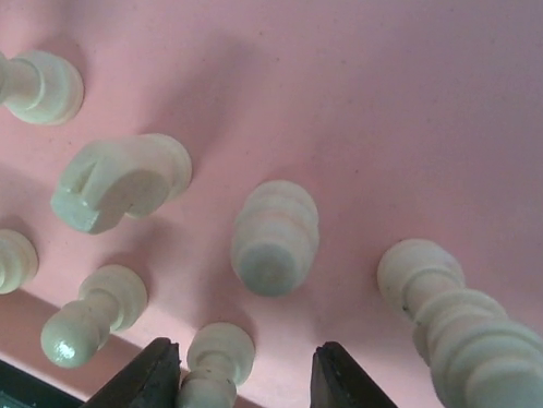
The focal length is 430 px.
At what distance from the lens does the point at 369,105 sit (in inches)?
3.71

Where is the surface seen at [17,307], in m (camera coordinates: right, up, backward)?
(-0.066, -0.027, -0.106)

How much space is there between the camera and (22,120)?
10.1 centimetres

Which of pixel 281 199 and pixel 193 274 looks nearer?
pixel 281 199

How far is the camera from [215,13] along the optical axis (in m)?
0.093

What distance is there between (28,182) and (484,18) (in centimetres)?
11.0

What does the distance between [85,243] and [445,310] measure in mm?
83

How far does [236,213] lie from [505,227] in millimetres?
60

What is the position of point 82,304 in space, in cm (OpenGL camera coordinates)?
(-4.1, -2.2, -8.8)

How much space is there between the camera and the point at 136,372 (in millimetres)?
71

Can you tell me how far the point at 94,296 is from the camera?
0.094 metres

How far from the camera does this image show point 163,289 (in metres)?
0.105

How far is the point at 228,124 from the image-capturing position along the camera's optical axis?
0.319ft

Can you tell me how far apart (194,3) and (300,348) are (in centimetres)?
8.4

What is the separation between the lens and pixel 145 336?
108 millimetres

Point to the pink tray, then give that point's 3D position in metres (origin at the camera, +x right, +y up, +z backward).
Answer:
[441,82], at (0.036, 0.026, -0.092)

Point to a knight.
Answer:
[119, 181]
